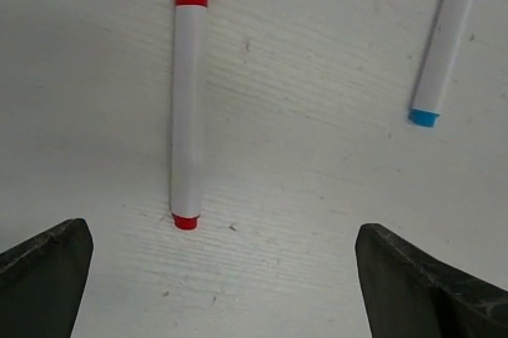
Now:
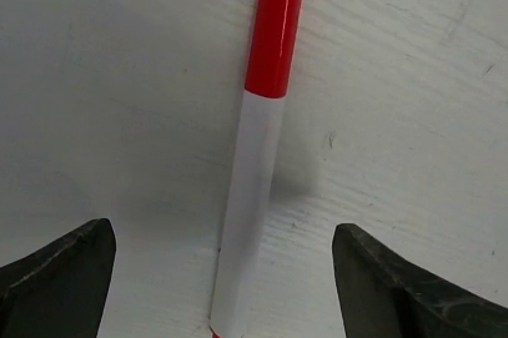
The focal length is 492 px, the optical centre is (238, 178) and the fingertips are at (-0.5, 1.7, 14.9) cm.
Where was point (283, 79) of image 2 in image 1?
out of view
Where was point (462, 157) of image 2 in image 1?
[350, 56]
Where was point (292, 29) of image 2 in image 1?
out of view
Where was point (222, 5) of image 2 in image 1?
out of view
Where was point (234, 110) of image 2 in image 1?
[169, 29]
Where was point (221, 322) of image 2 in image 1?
[180, 205]
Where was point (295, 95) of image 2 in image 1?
[214, 12]
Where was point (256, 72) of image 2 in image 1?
out of view
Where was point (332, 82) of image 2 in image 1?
[241, 0]
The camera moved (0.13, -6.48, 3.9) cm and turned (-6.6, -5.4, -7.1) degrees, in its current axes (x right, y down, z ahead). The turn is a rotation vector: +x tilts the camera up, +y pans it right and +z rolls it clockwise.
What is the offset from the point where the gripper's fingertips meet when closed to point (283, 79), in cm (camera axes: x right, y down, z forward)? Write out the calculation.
In image 1: out of view, so can't triangulate
Depth ~ 14.2 cm
Right of the camera = (x - centre x) * depth / focal length = (283 - 238) * 14.2 / 492 = 1.3 cm
Down from the camera = (y - centre y) * depth / focal length = (79 - 178) * 14.2 / 492 = -2.9 cm
Offset = (right, down, depth) - fingertips = (1.3, -2.9, 14.2) - (-0.5, 1.7, 14.9) = (1.8, -4.6, -0.7) cm
Would the fingertips close on that exact spot? no
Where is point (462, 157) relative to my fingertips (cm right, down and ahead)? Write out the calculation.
In image 1: (350, 56)
Lens distortion: small
Without the rotation = (350, 56) rotated by (6.6, 5.4, 7.1) degrees = (424, 8)
Parallax in y = 8 - 157 = -149 px
Pixels from centre = 8 - 178 = -170 px
Depth = (focal length * move down - pixels from centre * move ahead) / parallax = (492 * (-6.48) - (-170) * 3.9) / (-149) = (-3188.16 - (-663)) / (-149) = -2525.16 / (-149) = 16.9 cm
Right of the camera = (x - centre x) * depth / focal length = (462 - 238) * 16.9 / 492 = 7.7 cm
Down from the camera = (y - centre y) * depth / focal length = (157 - 178) * 16.9 / 492 = -0.7 cm
Offset = (right, down, depth) - fingertips = (7.7, -0.7, 16.9) - (-0.5, 1.7, 14.9) = (8.2, -2.4, 2.0) cm
Would the fingertips close on that exact spot? no
